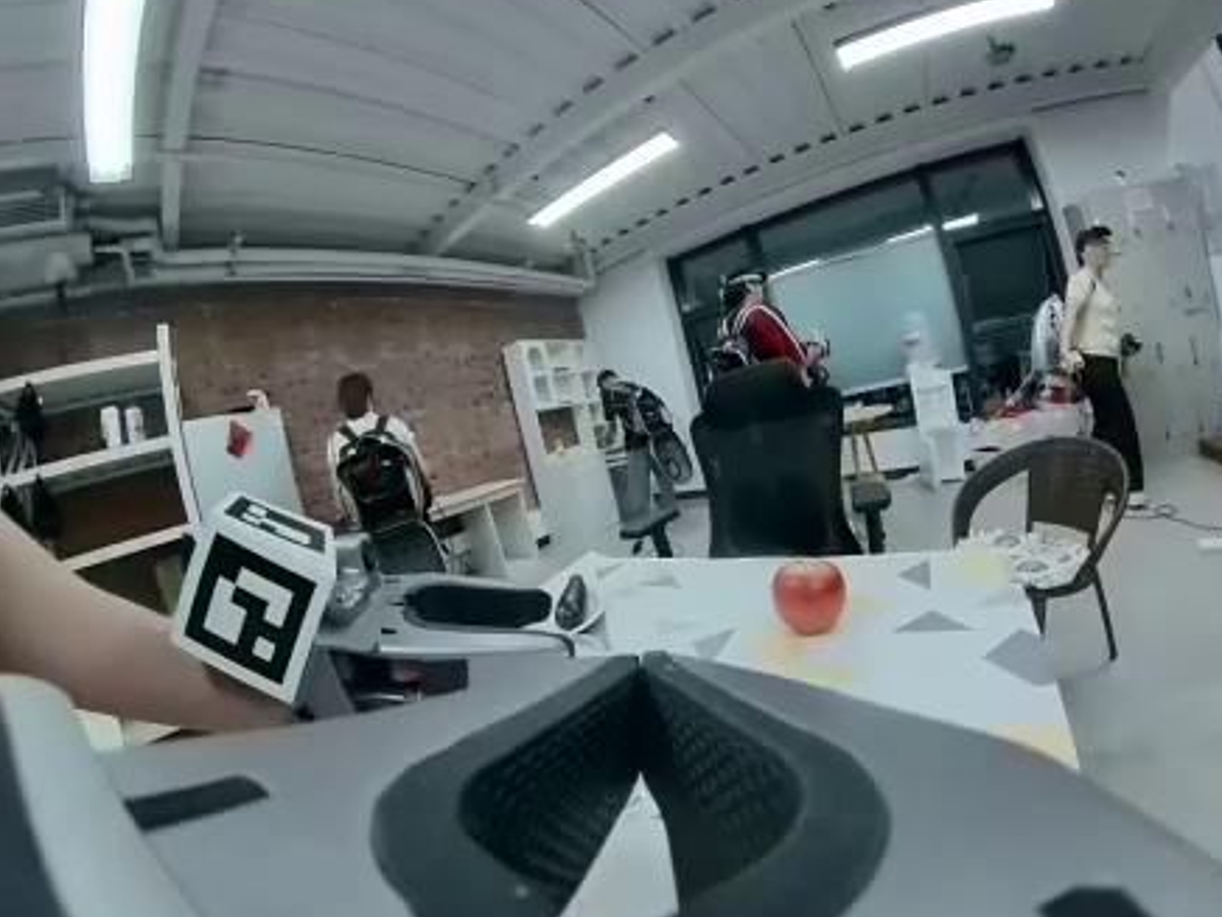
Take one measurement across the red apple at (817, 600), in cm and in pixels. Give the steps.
Real size ≈ 7.2 cm
Opposite edges: (774, 600), (845, 600)
Size in pixels = 845 - 774 = 71 px
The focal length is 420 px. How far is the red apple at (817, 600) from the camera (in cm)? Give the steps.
Distance = focal length * real size / size in pixels = 420 * 7.2 / 71 = 42.6 cm
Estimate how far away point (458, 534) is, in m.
3.063
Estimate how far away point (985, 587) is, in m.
0.378
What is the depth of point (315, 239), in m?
2.605
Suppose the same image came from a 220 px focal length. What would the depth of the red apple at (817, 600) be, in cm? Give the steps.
Distance = focal length * real size / size in pixels = 220 * 7.2 / 71 = 22.3 cm
